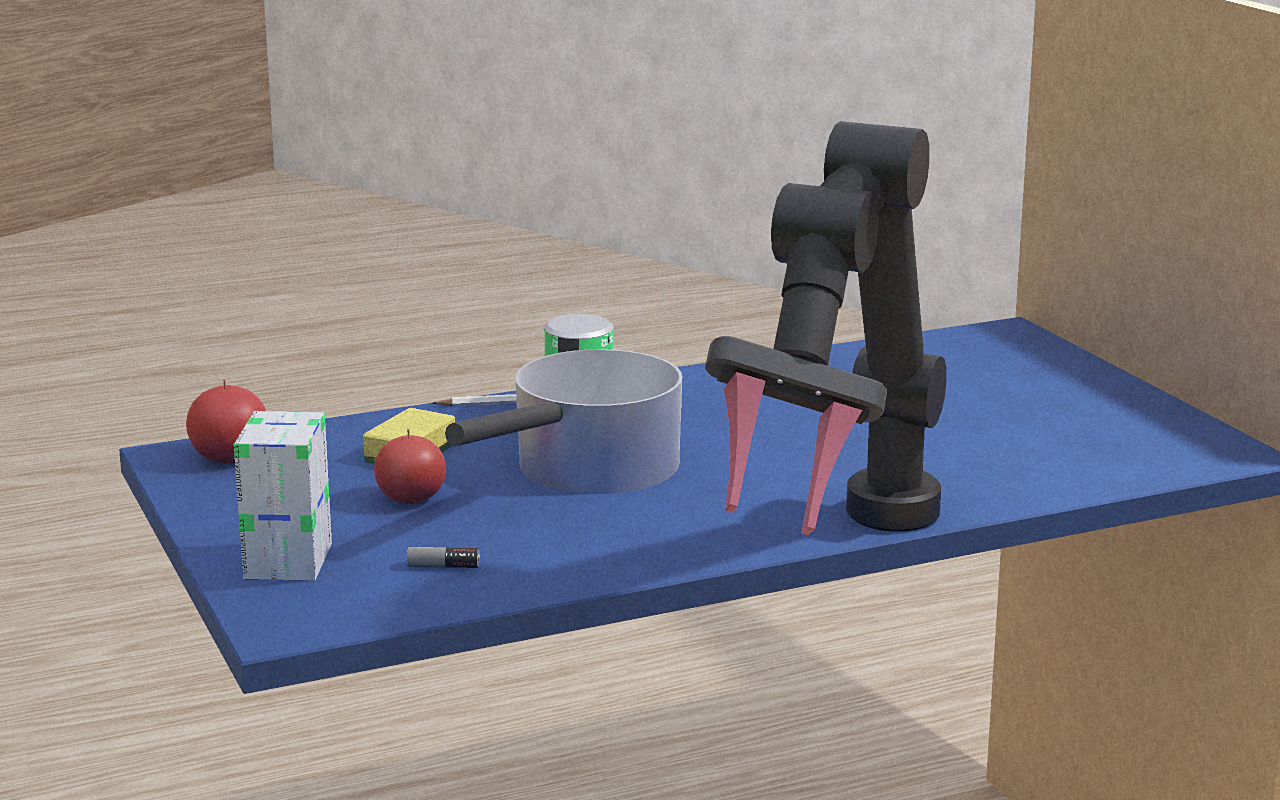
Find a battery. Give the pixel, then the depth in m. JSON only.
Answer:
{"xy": [443, 557], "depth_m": 1.984}

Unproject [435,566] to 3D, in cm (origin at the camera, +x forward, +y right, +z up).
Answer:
(198.9, -18.8, -15.3)

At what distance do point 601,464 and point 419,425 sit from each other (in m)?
0.22

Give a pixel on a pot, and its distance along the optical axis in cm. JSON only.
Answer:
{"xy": [590, 432], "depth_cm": 213.3}

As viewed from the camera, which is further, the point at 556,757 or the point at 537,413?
the point at 556,757

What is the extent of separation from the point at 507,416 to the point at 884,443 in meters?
0.36

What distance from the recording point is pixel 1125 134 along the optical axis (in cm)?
243.5

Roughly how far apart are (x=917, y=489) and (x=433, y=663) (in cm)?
133.9

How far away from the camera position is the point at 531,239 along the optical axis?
538.6cm

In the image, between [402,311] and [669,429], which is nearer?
[669,429]

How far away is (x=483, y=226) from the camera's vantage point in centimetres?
549.8

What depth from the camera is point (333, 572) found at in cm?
198.4

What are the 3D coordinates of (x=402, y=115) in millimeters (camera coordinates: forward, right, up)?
(5655, -621, 743)

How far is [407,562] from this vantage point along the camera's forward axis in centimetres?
198.7

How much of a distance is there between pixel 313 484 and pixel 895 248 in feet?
1.85

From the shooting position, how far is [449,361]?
4.53 m

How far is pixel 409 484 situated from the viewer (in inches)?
82.72

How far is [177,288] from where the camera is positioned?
16.423 feet

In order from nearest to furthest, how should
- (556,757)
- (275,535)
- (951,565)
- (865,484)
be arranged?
(275,535) → (865,484) → (556,757) → (951,565)
